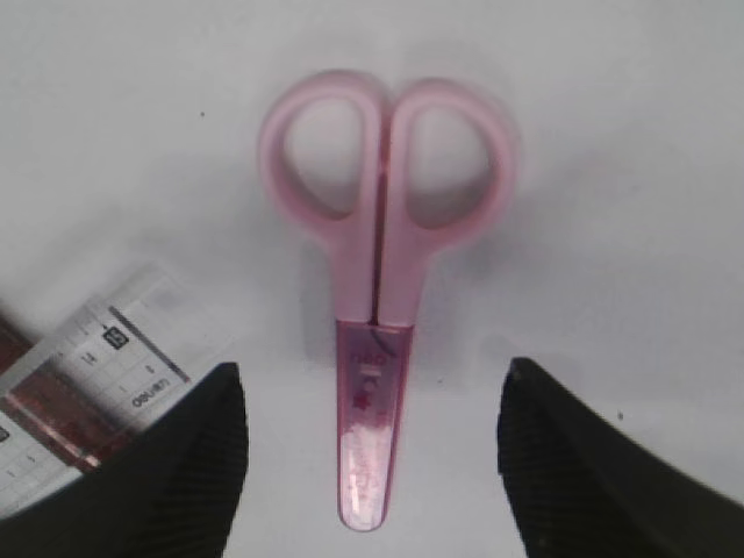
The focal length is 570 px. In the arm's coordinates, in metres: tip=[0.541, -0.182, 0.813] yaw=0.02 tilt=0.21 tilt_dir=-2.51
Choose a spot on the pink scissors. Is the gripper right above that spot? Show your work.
Pink scissors: pixel (378, 249)
Spot straight below the gripper: (378, 331)
Offset right in the image: about -0.002 m
Offset up in the image: about 0.018 m
Image right, in the arm's axes = (cos(yaw), sin(yaw)) = (cos(0.02), sin(0.02)) = (1.000, 0.020)
Image up, in the arm's axes = (-sin(yaw), cos(yaw)) = (-0.020, 1.000)
Move = offset right * image right + offset up * image up = -0.002 * (1.000, 0.020) + 0.018 * (-0.020, 1.000) = (-0.002, 0.018) m
Goal = tip + move = (0.541, -0.182) + (-0.002, 0.018) = (0.539, -0.164) m
Length of the move = sqrt((-0.002)^2 + 0.018^2) = 0.018 m
Lined up (within 0.02 m)? 0.018 < 0.02, so yes
